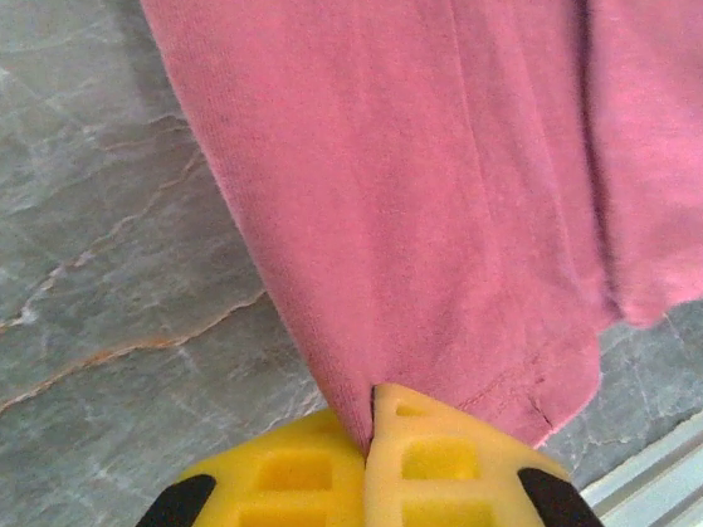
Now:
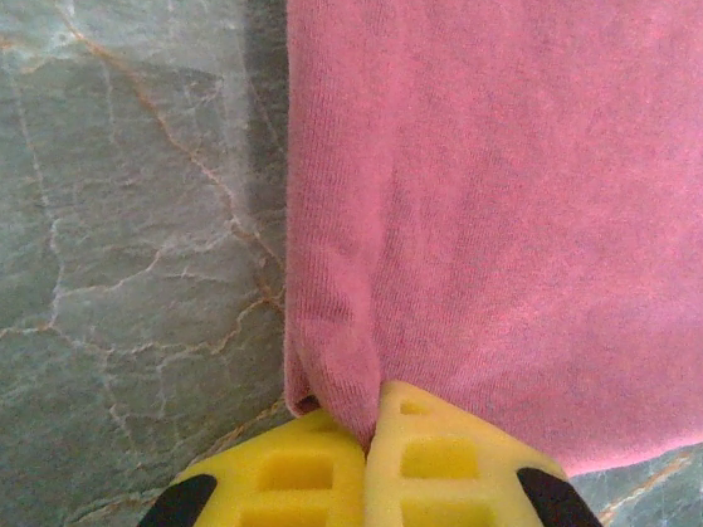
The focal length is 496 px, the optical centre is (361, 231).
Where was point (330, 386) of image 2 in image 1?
moved
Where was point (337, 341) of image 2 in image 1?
moved
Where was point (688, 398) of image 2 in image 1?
out of view
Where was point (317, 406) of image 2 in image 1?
on the gripper
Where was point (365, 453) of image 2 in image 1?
on the gripper
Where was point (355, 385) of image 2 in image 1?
moved
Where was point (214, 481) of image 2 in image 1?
on the gripper
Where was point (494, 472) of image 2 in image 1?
on the gripper
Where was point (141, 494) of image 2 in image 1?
out of view
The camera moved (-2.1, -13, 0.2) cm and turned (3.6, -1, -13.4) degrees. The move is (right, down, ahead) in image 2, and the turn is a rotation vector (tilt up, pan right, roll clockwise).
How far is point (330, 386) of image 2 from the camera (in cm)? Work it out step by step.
In image 1: it moved, so can't triangulate
Estimated depth: about 7.8 cm
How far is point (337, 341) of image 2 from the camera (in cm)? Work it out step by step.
In image 1: it moved, so can't triangulate
Estimated depth: about 8.2 cm
